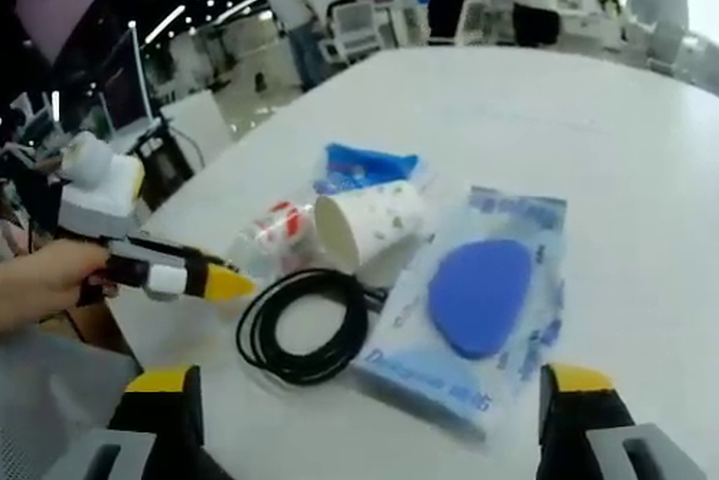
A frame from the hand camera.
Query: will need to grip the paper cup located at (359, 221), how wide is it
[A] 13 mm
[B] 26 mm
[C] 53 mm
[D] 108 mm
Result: C
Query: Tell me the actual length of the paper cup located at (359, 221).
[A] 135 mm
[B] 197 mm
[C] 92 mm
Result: C
